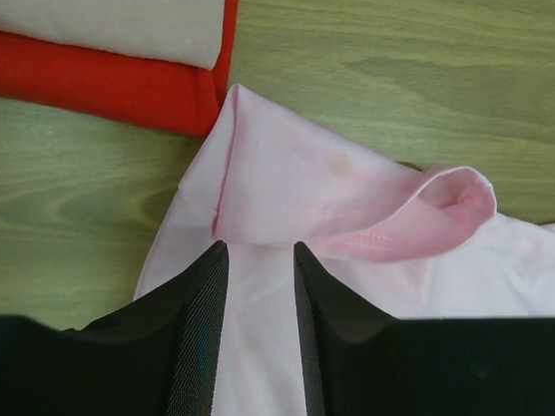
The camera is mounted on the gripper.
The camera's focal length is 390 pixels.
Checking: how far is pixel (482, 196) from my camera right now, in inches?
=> 7.6 inches
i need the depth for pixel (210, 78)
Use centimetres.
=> 16.6 centimetres
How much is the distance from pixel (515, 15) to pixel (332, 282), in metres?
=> 0.227 metres
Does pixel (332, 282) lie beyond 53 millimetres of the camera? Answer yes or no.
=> Yes
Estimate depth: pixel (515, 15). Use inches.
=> 9.1 inches
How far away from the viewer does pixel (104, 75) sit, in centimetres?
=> 14.8 centimetres
